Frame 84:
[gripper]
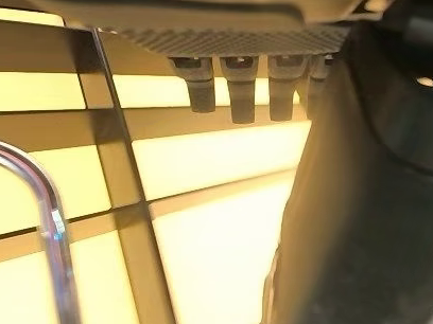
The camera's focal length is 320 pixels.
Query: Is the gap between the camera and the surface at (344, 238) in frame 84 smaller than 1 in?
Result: No
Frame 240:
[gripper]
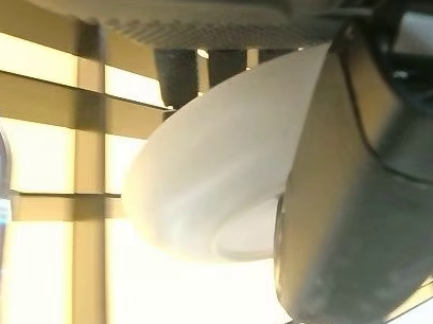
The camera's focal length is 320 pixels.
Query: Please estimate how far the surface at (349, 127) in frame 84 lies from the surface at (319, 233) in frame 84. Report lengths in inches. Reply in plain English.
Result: The 3D distance between the surface at (349, 127) in frame 84 and the surface at (319, 233) in frame 84 comes to 1 in.
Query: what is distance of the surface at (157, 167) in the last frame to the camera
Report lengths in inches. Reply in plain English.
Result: The z-distance from the camera to the surface at (157, 167) in the last frame is 5 in.
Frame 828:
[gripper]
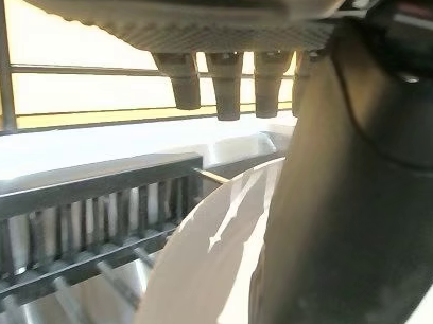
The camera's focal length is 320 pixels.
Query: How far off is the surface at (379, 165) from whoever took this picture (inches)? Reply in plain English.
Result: The estimated depth of the surface at (379, 165) from the camera is 2 in.
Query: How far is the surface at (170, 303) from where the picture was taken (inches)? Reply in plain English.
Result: Seen from the camera, the surface at (170, 303) lies at a depth of 7 in.
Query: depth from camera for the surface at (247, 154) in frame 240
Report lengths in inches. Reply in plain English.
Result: Along the camera's viewing axis, the surface at (247, 154) in frame 240 is 4 in out.
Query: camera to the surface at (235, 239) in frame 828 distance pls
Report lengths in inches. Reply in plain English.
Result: Seen from the camera, the surface at (235, 239) in frame 828 lies at a depth of 8 in.
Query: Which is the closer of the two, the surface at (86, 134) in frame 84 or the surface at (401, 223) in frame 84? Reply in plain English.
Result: Depth-wise, of the surface at (86, 134) in frame 84 and the surface at (401, 223) in frame 84, the nearer is the surface at (401, 223) in frame 84.
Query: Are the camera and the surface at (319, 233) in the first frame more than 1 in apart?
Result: Yes
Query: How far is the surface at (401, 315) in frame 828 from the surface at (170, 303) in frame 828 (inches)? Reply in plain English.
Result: The distance of the surface at (401, 315) in frame 828 from the surface at (170, 303) in frame 828 is about 5 in.
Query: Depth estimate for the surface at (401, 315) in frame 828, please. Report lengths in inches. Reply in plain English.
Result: The range from the camera to the surface at (401, 315) in frame 828 is 3 in.
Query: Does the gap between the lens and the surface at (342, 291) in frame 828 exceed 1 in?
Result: Yes
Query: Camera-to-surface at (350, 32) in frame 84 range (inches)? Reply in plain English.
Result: The surface at (350, 32) in frame 84 sits 2 in from the camera.
